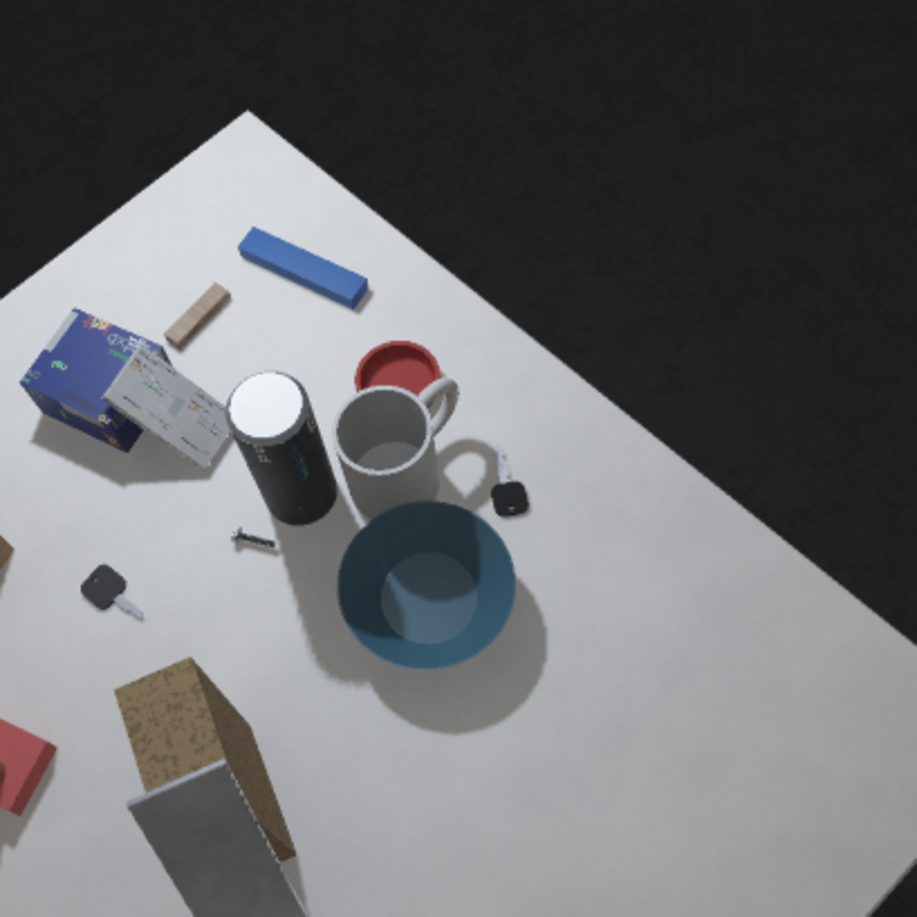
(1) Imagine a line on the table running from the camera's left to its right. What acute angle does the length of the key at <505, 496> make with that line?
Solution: approx. 80°
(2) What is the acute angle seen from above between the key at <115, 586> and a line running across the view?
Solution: approx. 37°
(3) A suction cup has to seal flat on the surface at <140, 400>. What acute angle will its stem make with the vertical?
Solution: approx. 38°
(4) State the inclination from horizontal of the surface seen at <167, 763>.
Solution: approx. 0°
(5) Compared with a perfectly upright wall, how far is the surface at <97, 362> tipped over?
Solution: approx. 90°
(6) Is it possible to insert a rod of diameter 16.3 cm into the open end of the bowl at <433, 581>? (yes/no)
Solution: no
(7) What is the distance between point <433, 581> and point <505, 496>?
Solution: approx. 8.0 cm
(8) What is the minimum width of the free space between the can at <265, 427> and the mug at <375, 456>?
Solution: approx. 0.7 cm
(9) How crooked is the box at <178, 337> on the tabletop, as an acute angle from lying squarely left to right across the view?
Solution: approx. 52°
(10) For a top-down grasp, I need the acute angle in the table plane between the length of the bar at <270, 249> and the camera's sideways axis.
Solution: approx. 30°
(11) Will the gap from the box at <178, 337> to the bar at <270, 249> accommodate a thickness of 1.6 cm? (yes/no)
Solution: yes
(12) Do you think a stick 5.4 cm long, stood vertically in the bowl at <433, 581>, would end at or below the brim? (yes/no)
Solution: no
